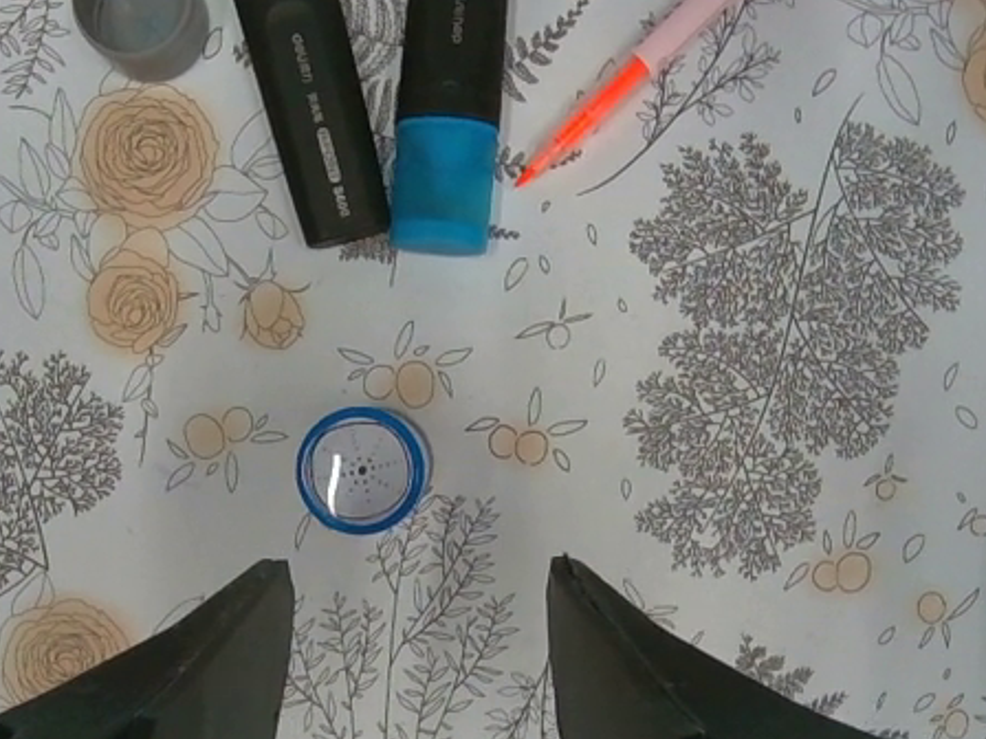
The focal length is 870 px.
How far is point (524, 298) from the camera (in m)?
0.240
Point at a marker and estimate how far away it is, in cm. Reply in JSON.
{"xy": [456, 18], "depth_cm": 22.2}
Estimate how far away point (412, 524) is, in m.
0.243
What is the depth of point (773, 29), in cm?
23.5
